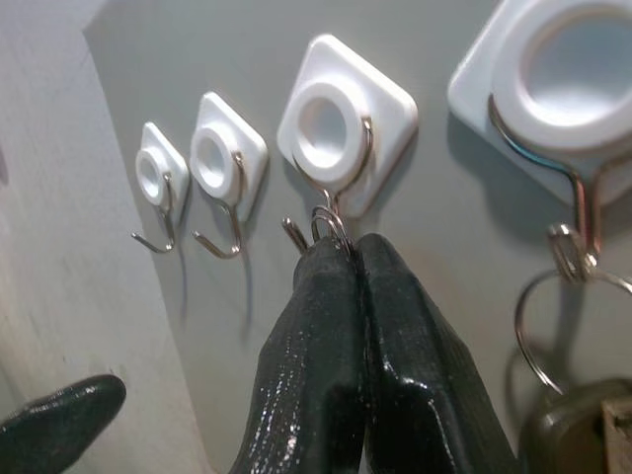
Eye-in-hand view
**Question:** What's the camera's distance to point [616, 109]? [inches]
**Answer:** Around 2.7 in.

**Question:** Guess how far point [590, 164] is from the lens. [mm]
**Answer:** 77 mm from the camera.

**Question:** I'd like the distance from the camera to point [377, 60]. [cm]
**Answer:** Looks like 10.5 cm.

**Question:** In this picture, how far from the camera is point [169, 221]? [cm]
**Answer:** Around 21.4 cm.

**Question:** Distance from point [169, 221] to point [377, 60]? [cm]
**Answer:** About 15.0 cm.

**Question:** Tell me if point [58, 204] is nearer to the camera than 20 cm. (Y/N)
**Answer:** N

